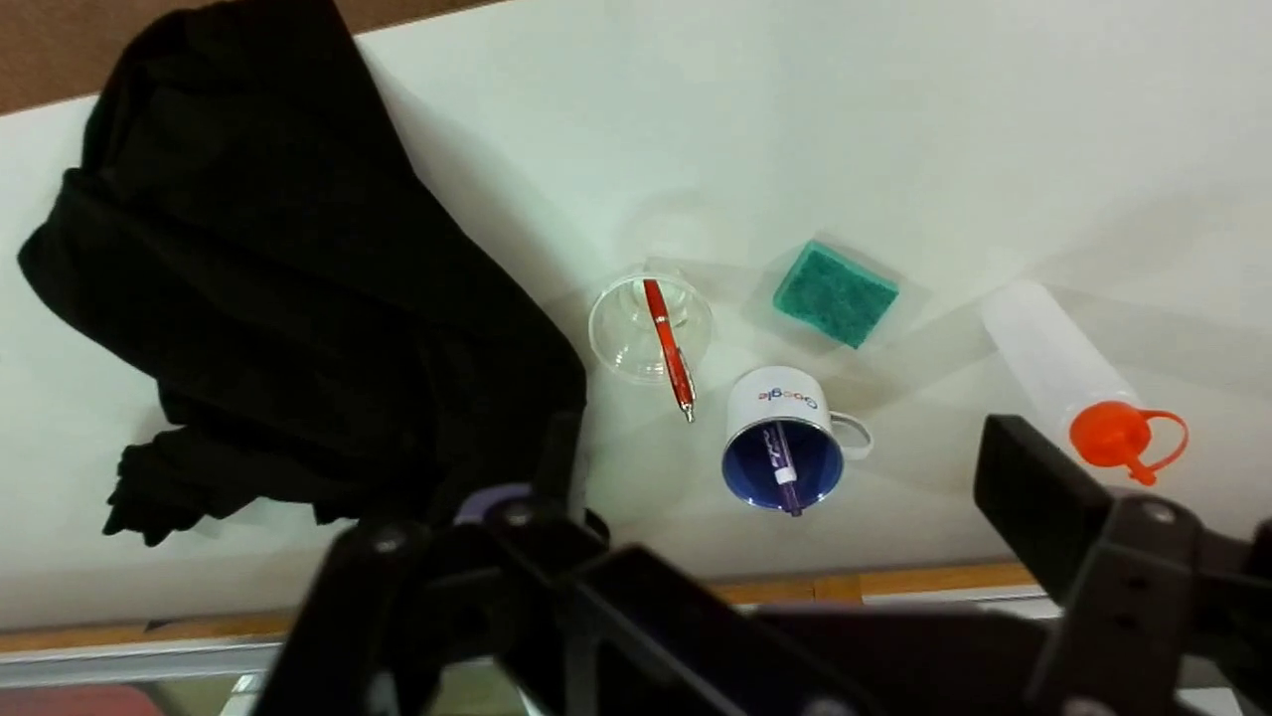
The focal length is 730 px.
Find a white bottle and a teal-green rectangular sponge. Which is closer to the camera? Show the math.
White bottle: pixel (1084, 399), depth ~ 46.0 cm
Teal-green rectangular sponge: pixel (832, 294), depth ~ 57.8 cm
Comparison: 46.0 < 57.8
Closer to the camera: white bottle
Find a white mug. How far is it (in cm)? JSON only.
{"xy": [775, 396], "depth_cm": 59.4}
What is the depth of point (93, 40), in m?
1.312
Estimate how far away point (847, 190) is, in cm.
55.2
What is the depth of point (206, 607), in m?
0.861
